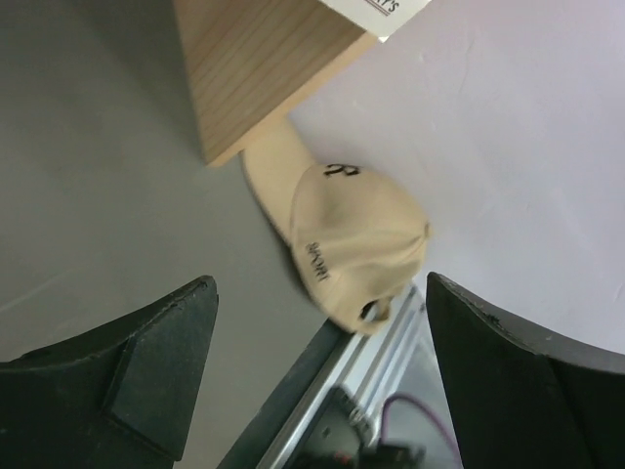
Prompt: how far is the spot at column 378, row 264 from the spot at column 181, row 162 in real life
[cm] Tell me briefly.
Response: Around 22.1 cm, point to point.

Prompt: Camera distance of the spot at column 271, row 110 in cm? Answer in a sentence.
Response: That's 30.4 cm.

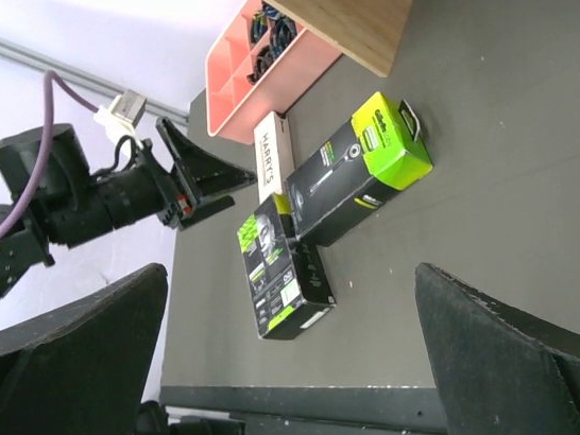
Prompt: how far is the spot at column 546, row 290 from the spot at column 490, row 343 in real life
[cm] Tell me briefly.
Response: Around 30.0 cm, point to point.

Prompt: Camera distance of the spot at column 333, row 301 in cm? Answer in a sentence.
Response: That's 52.2 cm.

